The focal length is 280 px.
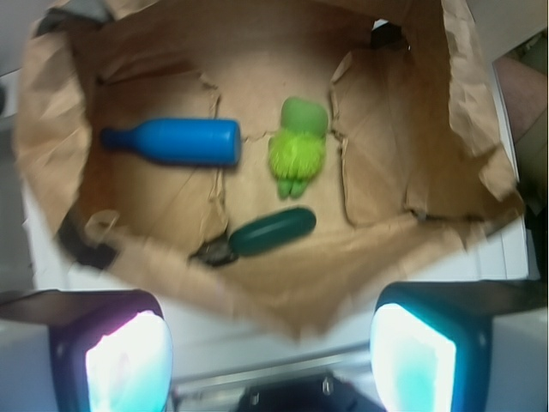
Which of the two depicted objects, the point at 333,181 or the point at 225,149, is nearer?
the point at 225,149

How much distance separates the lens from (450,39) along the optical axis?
13.7 cm

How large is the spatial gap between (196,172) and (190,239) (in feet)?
0.18

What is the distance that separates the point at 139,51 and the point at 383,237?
0.25 meters

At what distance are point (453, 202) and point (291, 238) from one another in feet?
0.38

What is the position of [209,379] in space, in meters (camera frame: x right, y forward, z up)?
(-0.043, 0.234, -0.144)

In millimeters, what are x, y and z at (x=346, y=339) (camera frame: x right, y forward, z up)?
(74, 239, -111)

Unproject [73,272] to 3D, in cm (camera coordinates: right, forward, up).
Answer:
(-15.8, 23.1, -5.3)

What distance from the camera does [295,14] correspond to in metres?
0.22

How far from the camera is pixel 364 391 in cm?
23.6

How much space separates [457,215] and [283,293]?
12.5 centimetres

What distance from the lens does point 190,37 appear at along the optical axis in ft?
0.73

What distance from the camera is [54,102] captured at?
13.4cm

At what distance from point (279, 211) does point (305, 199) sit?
28 mm

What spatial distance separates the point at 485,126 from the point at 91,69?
0.26 meters

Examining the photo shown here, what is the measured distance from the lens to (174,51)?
0.23m

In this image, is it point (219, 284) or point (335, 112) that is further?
point (335, 112)

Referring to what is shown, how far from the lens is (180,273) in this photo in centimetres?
11.4

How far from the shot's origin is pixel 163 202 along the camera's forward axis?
0.772 ft

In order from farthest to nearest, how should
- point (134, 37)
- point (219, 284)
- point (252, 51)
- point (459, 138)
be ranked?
point (252, 51) → point (134, 37) → point (459, 138) → point (219, 284)

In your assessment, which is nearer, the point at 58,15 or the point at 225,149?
the point at 58,15

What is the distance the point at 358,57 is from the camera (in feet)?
0.77

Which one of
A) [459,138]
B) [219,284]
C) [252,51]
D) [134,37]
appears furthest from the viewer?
[252,51]
